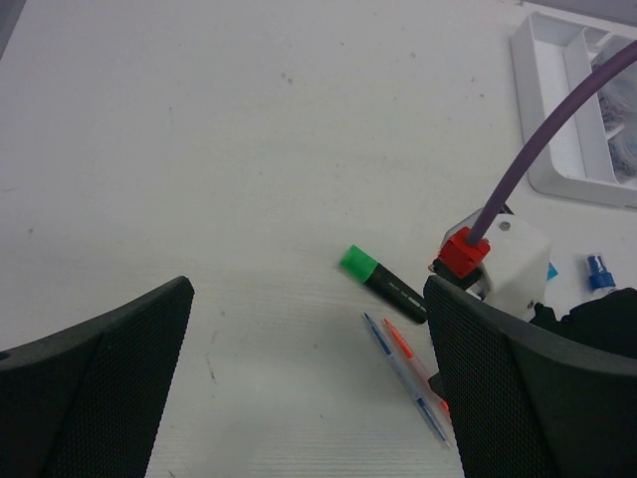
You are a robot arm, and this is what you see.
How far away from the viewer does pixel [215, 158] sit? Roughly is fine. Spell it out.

Forty-one centimetres.

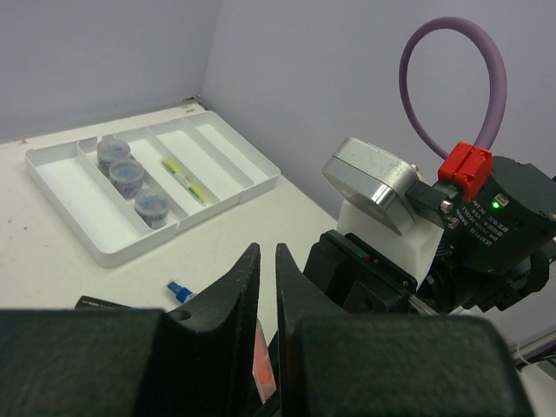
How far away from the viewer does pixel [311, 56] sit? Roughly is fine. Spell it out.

Seventy-six centimetres.

